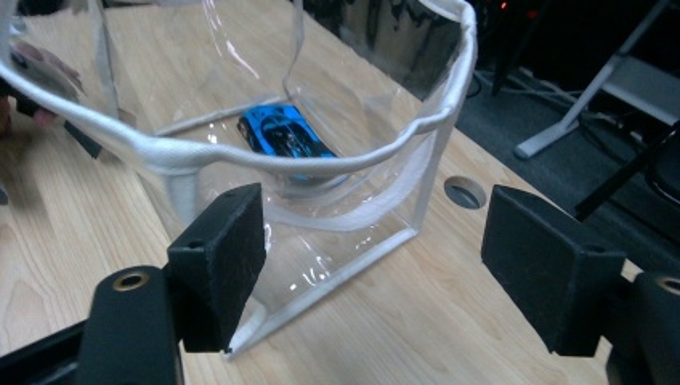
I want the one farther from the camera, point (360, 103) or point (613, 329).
point (360, 103)

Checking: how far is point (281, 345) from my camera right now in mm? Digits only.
253

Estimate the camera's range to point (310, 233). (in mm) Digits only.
321

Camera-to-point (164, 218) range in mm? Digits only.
306

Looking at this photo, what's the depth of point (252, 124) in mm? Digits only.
374

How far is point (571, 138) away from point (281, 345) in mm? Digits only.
1775

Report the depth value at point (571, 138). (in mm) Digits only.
1587

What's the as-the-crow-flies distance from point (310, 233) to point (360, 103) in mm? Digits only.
224

